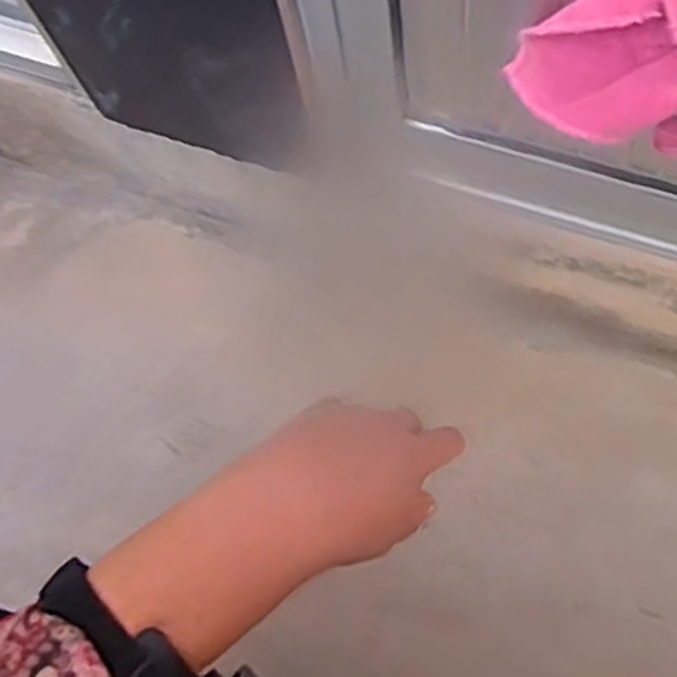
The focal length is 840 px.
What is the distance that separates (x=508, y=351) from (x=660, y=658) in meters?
0.278

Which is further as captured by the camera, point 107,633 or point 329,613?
point 329,613

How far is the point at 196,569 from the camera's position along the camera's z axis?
0.382m

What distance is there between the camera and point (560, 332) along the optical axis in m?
0.779

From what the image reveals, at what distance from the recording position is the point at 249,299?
2.744ft

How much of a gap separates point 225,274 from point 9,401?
8.36 inches

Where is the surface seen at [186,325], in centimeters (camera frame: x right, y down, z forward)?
(-13.7, -1.9, 84.1)

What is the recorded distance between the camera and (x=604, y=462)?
0.758 m

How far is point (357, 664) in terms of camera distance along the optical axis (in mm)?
714

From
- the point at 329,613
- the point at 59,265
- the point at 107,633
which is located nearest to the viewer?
the point at 107,633

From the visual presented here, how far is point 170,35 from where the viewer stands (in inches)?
22.30

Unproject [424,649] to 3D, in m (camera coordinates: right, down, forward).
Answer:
(0.075, 0.242, 0.722)

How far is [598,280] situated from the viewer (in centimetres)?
68.2

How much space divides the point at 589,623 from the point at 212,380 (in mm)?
392

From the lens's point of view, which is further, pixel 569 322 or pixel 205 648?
pixel 569 322

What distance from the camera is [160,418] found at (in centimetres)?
82.0

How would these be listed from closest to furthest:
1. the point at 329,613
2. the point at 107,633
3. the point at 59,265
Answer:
the point at 107,633 < the point at 329,613 < the point at 59,265

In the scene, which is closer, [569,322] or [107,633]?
[107,633]

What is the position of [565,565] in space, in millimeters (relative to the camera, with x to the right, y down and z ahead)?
(197, 190, 738)

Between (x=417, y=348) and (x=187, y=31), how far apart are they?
35.5cm

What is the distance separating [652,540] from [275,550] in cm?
46.1

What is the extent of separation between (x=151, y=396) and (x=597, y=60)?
0.542 meters

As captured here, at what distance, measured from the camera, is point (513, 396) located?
77.1cm
